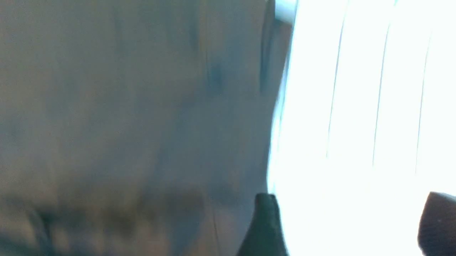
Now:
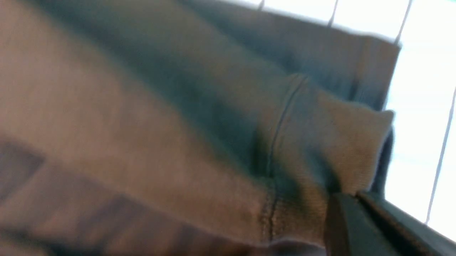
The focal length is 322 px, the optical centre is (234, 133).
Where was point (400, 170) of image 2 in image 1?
[307, 132]
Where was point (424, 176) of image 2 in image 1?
[325, 135]
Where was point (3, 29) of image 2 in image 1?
out of view
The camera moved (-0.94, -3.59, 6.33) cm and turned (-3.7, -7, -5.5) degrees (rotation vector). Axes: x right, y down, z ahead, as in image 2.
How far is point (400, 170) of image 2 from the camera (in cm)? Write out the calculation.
In image 1: (307, 132)
Lens distortion: small
With the camera's turn undone = (307, 132) rotated by (3.7, 7, 5.5) degrees = (351, 120)
Parallax in y = 120 - 170 = -50 px
Pixels from centre = 120 - 133 = -13 px
Depth = (focal length · move down - pixels from centre · move ahead) / parallax = (322 · (-3.59) - (-13) · 6.33) / (-50) = (-1155.98 - (-82.29)) / (-50) = -1073.69 / (-50) = 21.5 cm
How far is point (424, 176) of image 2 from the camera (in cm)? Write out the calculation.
In image 1: (325, 135)
Lens distortion: small
With the camera's turn undone = (325, 135) rotated by (3.7, 7, 5.5) degrees = (370, 125)
Parallax in x = 370 - 424 = -54 px
Pixels from centre = 370 - 234 = 136 px
Depth = (focal length · move right - pixels from centre · move ahead) / parallax = (322 · (-0.94) - 136 · 6.33) / (-54) = (-302.68 - 860.88) / (-54) = -1163.56 / (-54) = 21.5 cm
